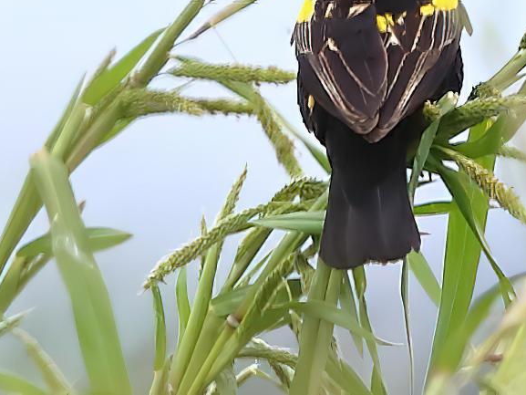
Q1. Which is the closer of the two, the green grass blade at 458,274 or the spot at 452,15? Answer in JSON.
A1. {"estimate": "green grass blade at 458,274"}

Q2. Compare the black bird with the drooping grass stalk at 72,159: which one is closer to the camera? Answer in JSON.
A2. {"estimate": "drooping grass stalk"}

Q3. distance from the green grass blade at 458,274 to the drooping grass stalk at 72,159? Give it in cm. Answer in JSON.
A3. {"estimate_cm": 12.7}

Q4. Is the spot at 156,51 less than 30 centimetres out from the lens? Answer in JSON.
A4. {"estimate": false}

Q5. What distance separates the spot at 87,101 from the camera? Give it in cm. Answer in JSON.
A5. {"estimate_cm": 43.6}

